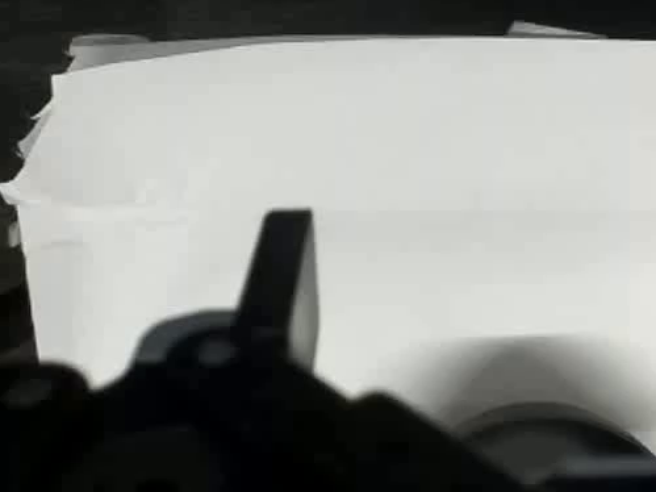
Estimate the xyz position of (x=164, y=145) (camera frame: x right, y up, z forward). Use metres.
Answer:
(-0.095, 0.060, 0.584)

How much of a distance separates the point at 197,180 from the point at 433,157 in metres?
0.142

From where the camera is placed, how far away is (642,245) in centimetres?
56.7

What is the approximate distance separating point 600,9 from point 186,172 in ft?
2.970

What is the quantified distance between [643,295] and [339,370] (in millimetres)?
195

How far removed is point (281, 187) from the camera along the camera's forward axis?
0.589 metres

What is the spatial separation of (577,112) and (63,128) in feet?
0.988

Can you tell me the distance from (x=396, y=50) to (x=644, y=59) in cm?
14.4

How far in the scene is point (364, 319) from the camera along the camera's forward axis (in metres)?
0.605

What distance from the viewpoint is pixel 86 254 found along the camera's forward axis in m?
0.617

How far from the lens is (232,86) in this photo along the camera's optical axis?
1.871 ft

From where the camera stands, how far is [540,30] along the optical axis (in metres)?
0.551

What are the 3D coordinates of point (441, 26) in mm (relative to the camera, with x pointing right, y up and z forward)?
(163, 316, 1370)

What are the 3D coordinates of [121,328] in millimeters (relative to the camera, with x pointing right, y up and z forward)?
(-128, -51, 629)

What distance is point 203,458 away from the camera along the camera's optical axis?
0.353ft

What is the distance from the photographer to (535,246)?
57.8 centimetres

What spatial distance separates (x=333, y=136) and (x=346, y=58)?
0.047 m

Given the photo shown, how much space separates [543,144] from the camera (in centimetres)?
56.2
